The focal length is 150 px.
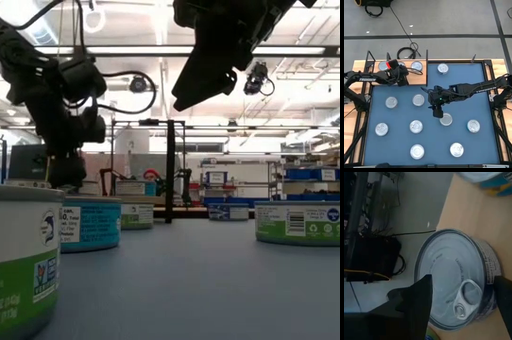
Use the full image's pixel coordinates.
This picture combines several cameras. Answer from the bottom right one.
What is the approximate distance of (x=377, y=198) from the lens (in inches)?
98.41

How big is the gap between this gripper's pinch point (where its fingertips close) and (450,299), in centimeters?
2.0

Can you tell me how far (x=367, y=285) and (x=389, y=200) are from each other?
4.978ft

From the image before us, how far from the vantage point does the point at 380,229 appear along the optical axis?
8.493ft

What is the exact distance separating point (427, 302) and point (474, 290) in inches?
1.37

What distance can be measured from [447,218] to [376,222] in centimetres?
254.2

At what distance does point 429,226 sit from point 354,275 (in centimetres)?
116.5

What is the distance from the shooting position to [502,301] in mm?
86

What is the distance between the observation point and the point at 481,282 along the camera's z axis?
9.9cm

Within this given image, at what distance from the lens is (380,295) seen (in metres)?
2.399

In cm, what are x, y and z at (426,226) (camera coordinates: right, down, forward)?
(-1.1, -31.8, 164.7)

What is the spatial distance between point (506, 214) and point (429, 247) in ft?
0.236

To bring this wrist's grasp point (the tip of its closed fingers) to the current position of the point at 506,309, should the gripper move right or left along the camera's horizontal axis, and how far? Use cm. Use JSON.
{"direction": "right", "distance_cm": 1.8}

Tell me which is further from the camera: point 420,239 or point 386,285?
point 386,285

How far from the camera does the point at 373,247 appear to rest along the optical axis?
199.4 centimetres

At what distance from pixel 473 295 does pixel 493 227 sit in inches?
2.50

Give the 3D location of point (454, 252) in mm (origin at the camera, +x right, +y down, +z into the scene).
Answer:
(21, -2, 119)

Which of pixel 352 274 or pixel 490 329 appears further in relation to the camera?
pixel 352 274

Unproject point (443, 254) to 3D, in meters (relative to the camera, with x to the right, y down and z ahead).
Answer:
(0.013, -0.001, 0.127)

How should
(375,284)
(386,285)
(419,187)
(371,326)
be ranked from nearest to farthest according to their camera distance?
(371,326), (419,187), (386,285), (375,284)

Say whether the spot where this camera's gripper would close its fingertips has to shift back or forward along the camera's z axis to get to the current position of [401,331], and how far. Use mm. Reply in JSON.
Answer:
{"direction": "back", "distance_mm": 49}

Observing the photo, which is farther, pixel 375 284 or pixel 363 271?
pixel 375 284

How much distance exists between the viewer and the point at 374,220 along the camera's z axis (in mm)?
2471

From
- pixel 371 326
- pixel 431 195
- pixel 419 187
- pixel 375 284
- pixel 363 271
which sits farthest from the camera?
pixel 375 284

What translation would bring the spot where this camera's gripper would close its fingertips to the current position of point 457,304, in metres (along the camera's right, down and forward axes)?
(-0.006, 0.016, 0.002)

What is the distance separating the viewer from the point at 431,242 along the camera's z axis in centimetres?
13.7

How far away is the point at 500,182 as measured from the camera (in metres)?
0.107
